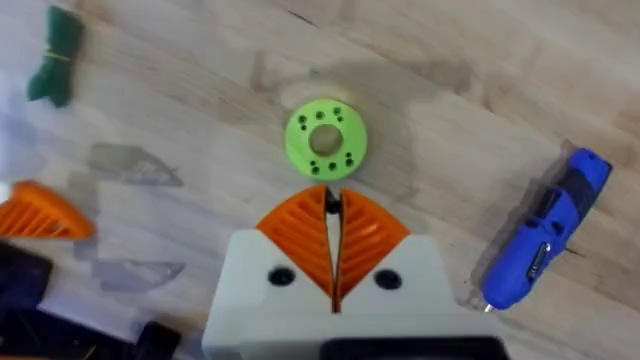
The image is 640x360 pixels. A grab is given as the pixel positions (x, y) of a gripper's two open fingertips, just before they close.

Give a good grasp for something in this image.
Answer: [[320, 139], [324, 181]]

